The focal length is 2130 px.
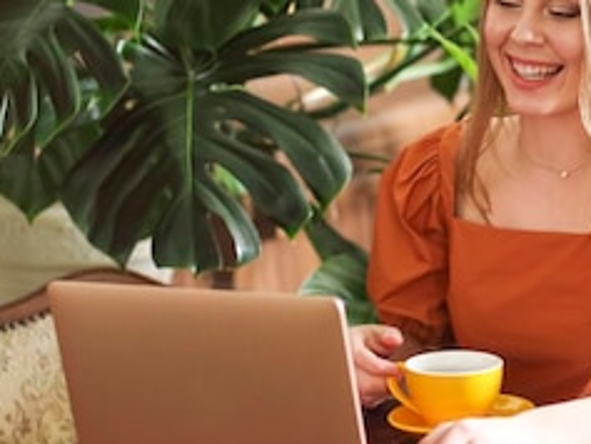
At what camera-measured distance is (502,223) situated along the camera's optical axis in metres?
2.20

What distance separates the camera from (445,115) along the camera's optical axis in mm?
4885

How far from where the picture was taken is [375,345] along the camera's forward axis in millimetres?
2152

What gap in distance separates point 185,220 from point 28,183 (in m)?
0.28

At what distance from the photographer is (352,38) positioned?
2.83 m

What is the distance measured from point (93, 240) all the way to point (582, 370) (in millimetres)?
855

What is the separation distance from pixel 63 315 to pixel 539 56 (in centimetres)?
59

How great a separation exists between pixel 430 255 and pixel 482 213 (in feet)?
0.25

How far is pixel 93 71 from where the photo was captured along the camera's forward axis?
8.86 ft

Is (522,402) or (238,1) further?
(238,1)

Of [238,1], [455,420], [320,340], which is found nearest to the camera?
[320,340]

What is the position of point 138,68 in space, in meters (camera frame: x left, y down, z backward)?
(0.21, -0.21, -2.91)

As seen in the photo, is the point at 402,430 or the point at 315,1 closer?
the point at 402,430

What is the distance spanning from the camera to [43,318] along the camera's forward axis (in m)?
2.69

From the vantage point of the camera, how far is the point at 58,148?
2903 mm

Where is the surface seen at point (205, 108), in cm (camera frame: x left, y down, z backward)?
(12, -15, -284)

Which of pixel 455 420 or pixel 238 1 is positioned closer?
pixel 455 420

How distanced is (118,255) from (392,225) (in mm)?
592

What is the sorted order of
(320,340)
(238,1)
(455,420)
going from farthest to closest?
(238,1), (455,420), (320,340)

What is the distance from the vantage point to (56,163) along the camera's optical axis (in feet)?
9.54

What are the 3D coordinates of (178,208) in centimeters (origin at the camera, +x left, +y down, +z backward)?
(15, -2, -274)

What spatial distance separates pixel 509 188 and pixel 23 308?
74cm

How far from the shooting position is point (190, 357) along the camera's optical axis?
66.4 inches
